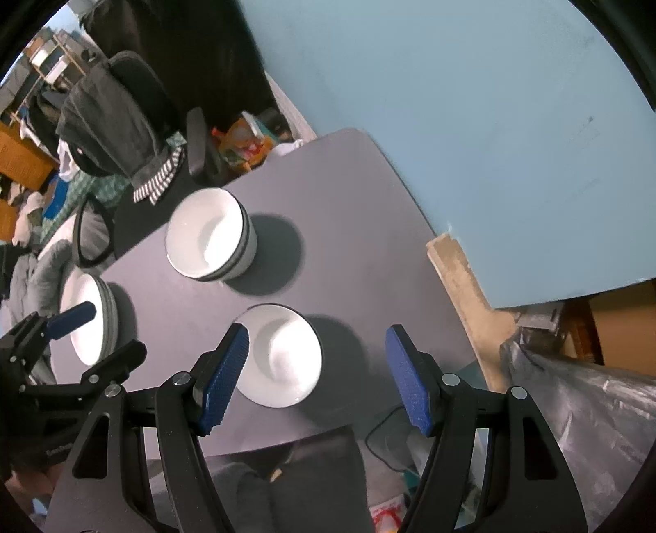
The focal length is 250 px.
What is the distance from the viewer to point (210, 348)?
311mm

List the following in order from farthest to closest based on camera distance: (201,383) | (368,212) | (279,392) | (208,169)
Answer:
(208,169)
(368,212)
(279,392)
(201,383)

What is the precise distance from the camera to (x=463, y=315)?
0.796 feet

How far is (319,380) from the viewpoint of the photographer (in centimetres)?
28.0

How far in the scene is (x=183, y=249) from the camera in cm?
29.1

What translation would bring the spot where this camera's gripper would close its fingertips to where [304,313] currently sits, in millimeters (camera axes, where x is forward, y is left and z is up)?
(171, 18, -20)

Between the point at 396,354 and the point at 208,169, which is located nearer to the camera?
the point at 396,354

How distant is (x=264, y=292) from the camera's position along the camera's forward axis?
1.030 feet

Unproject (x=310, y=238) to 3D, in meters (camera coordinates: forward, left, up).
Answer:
(0.318, 0.009, 0.035)

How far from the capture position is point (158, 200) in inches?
25.95

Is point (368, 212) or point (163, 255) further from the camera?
point (163, 255)

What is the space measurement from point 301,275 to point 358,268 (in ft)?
0.230

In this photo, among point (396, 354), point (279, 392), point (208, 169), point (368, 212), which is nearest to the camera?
point (396, 354)

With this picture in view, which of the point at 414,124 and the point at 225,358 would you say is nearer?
the point at 225,358

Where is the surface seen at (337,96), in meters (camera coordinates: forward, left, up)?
(0.358, -0.033, 0.287)

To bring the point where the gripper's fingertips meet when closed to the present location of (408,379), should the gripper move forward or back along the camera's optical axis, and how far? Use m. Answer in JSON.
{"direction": "back", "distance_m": 0.046}

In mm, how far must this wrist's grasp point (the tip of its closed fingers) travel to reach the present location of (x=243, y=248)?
170

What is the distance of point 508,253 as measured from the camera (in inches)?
6.69

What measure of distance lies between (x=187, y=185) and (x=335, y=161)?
524 mm

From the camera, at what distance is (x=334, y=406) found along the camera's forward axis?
0.887ft

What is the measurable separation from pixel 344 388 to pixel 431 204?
242mm

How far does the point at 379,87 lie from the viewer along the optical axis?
23.0 cm

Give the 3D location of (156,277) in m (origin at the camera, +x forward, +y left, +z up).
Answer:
(0.349, 0.261, -0.018)

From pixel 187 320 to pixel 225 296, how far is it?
0.244ft

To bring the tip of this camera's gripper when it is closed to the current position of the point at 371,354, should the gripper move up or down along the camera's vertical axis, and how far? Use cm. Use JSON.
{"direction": "down", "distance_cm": 6.6}

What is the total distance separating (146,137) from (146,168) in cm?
11.4

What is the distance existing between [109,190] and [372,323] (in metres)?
1.694
